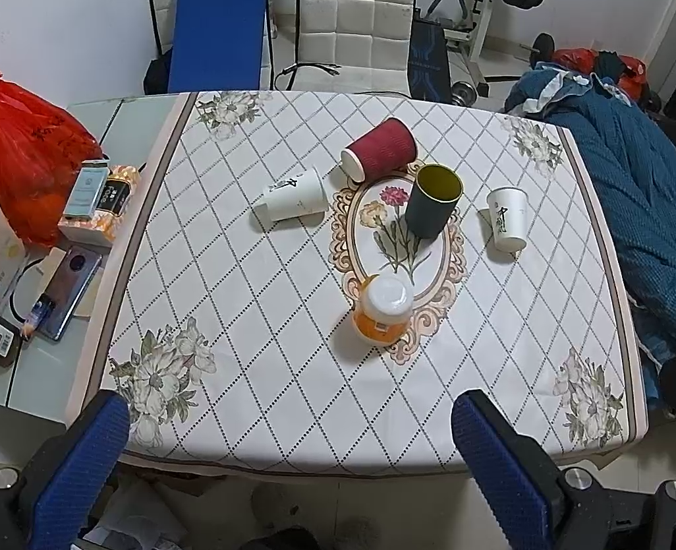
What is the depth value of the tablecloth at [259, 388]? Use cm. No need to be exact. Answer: 51 centimetres
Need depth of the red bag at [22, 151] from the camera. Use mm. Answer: 487 millimetres
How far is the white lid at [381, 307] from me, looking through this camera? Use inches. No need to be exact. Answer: 19 inches
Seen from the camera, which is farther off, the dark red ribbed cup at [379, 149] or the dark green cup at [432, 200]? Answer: the dark red ribbed cup
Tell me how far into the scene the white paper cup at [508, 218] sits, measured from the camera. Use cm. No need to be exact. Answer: 61 centimetres
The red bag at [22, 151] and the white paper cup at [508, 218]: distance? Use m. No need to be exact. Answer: 0.80 metres
